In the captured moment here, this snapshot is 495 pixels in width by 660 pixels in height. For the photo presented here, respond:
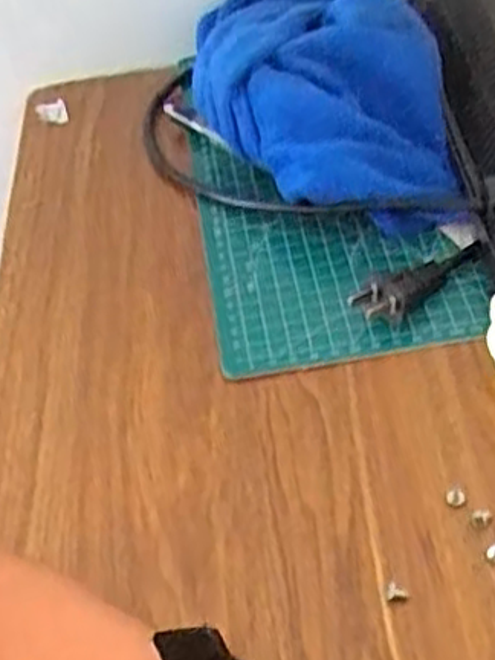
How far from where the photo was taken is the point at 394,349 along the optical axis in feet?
1.452

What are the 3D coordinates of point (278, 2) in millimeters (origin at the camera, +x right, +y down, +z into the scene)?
(19, -184, 555)

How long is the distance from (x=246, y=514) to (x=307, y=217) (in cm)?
18.2

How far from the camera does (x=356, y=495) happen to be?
0.383 meters

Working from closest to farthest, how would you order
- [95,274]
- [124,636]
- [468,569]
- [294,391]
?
[124,636], [468,569], [294,391], [95,274]

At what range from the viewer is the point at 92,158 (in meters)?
0.581

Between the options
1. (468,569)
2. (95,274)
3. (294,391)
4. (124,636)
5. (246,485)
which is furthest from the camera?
(95,274)

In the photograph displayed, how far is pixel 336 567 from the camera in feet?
1.183

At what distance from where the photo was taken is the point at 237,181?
1.839ft

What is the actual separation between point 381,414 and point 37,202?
9.93 inches

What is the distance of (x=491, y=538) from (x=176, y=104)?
344 mm

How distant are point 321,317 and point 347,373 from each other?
1.49 inches

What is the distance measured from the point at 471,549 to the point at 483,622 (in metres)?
0.033

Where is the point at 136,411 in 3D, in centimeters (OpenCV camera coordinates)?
(-4.9, 3.7, 42.6)

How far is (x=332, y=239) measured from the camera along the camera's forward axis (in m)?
0.493

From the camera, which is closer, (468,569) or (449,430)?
(468,569)

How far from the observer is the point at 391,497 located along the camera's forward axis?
0.382 meters

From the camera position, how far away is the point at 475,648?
0.329m

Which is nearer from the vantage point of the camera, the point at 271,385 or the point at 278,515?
the point at 278,515

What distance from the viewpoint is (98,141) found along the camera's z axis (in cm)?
59.6

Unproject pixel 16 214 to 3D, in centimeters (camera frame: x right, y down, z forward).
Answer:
(-13.1, -6.4, 55.8)

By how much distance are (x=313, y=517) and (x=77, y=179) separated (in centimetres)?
27.6
